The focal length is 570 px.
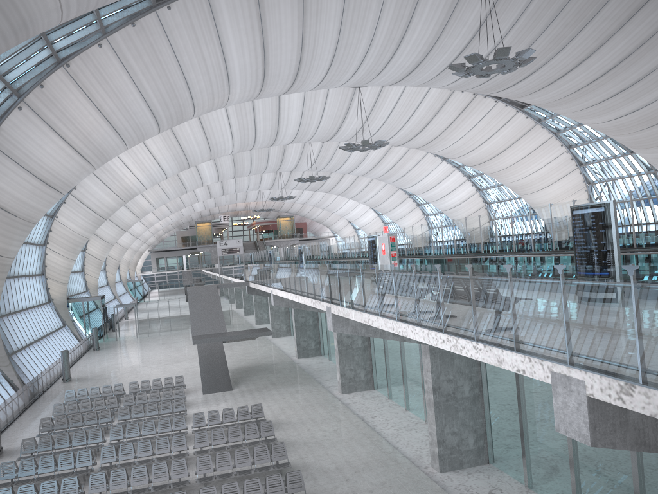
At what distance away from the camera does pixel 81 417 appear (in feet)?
73.1

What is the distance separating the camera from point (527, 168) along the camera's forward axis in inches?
2174

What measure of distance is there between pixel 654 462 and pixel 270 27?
23992mm

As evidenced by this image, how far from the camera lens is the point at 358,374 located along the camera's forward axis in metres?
25.9

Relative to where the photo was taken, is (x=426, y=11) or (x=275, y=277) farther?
(x=426, y=11)

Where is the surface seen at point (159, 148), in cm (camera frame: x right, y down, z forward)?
(-1323, -763, 4435)

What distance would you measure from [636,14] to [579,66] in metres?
4.23

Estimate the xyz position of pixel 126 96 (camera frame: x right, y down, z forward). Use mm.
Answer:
(-9611, -7135, 27099)

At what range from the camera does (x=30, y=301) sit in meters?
39.9

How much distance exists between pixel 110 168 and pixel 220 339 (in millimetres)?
23129

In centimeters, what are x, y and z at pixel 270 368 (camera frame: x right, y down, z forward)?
(-333, 693, 3261)

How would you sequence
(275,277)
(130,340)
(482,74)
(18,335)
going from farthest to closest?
(130,340) → (18,335) → (482,74) → (275,277)

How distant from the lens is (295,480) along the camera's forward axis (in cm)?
1472

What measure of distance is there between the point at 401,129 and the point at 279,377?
29667mm

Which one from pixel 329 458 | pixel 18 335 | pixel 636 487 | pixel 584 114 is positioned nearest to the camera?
pixel 636 487

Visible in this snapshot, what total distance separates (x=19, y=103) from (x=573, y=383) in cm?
2505

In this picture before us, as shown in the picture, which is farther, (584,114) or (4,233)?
(584,114)

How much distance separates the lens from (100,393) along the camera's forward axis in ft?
90.1

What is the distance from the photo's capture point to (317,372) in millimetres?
30947

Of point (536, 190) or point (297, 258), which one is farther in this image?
point (536, 190)

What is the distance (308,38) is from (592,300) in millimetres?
26181

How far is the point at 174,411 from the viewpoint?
2352 cm

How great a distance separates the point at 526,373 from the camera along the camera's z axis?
264 inches
